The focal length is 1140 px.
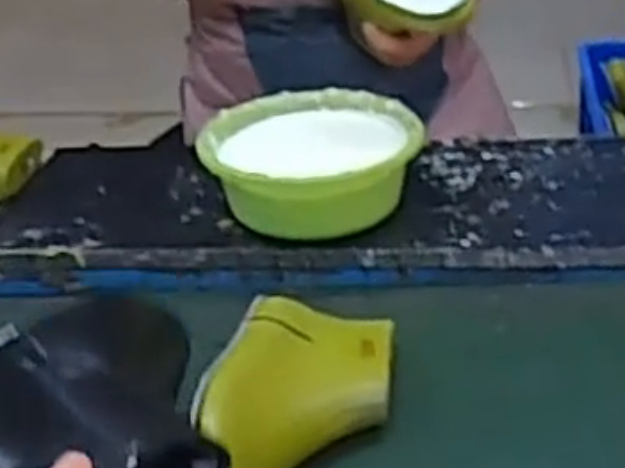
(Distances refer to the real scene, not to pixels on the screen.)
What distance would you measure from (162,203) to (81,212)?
0.07 metres

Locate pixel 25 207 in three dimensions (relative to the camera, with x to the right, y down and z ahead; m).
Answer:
(-0.267, -0.025, 1.084)

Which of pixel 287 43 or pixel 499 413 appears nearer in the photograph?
pixel 499 413

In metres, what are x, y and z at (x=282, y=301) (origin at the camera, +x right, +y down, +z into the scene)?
(-0.023, 0.051, 0.860)

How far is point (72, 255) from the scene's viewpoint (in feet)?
3.26

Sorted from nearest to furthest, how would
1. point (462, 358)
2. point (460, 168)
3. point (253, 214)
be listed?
point (462, 358), point (253, 214), point (460, 168)

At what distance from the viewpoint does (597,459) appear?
0.76 metres

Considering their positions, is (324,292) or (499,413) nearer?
(499,413)

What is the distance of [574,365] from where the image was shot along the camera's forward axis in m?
0.85

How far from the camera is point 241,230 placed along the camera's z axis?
101.1 centimetres

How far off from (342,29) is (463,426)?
483mm

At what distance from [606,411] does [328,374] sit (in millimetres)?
200

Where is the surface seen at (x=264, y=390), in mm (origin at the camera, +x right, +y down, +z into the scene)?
(-31, 102, 745)

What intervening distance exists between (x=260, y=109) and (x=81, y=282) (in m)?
0.23

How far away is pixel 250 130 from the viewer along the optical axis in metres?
1.04

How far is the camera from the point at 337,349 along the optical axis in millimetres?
825

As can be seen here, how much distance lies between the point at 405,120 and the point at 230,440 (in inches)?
15.91

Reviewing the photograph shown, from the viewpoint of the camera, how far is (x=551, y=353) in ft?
2.85

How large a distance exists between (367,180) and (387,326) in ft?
0.46

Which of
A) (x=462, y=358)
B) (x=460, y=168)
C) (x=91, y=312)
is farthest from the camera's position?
(x=460, y=168)

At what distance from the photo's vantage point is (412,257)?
945 mm

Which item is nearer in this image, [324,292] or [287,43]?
[324,292]

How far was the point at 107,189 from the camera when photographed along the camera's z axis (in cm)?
110.0
